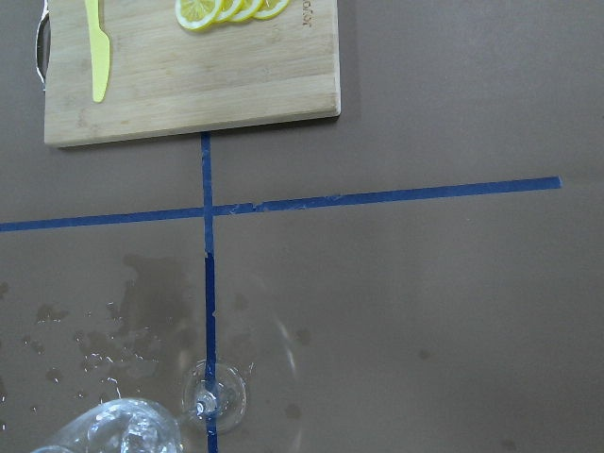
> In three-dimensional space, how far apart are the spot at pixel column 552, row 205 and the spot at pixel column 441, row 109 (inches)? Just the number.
5.0
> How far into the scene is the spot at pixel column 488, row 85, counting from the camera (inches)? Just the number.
15.3
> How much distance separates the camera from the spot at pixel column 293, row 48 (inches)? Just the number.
16.5
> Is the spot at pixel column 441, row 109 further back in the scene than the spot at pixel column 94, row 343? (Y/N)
N
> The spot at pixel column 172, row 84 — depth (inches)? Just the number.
17.6
